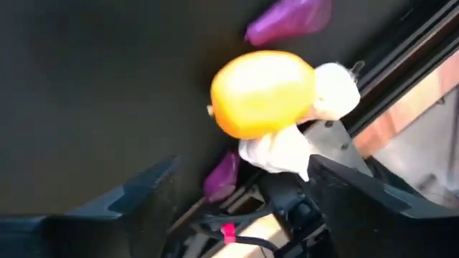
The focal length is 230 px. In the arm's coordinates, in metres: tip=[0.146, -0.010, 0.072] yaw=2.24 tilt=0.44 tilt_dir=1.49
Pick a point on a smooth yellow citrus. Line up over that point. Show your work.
Smooth yellow citrus: at (262, 93)
Going straight down, the gripper lands at: (216, 107)
Offset right in the image ≈ 0.027 m
Offset up in the image ≈ 0.010 m
Image right, in the arm's axes = (cos(yaw), sin(yaw)) = (cos(2.24), sin(2.24)) = (-0.620, 0.784)
Image up, in the arm's axes = (-sin(yaw), cos(yaw)) = (-0.784, -0.620)
Move = offset right × image right + offset up × image up = 0.027 × (-0.620, 0.784) + 0.010 × (-0.784, -0.620) = (-0.025, 0.015) m
Target = tip + move = (0.146, -0.010) + (-0.025, 0.015) = (0.121, 0.005) m
Distance to move = √((-0.025)² + 0.015²) = 0.029 m
Lined up to begin with (within 0.02 m)? 0.029 ≥ 0.02, so no
